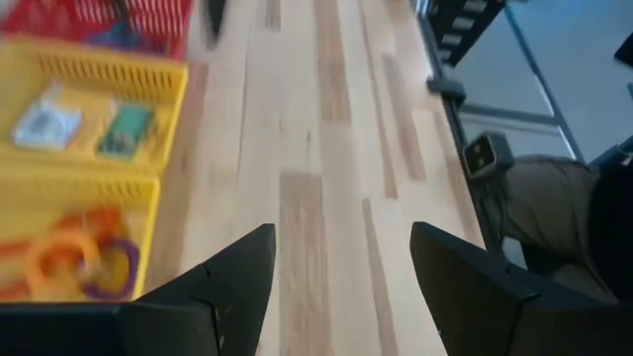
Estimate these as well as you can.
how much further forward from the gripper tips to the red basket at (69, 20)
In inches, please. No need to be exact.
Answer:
12
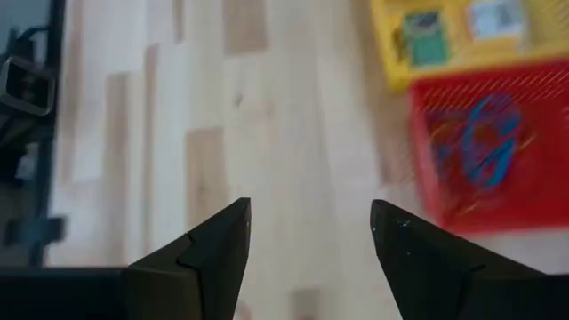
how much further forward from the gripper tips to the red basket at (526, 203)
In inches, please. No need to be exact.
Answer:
4
